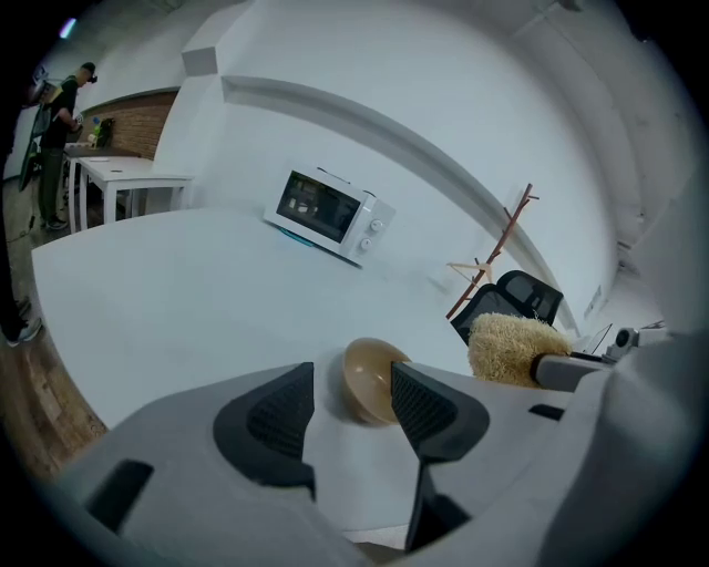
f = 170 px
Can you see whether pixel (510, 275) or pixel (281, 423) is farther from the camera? Pixel (510, 275).
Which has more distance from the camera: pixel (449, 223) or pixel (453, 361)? Pixel (449, 223).
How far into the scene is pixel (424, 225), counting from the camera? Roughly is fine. 101 centimeters.
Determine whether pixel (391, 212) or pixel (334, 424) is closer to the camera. Pixel (334, 424).
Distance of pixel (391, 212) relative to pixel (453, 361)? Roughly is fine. 49 centimeters.
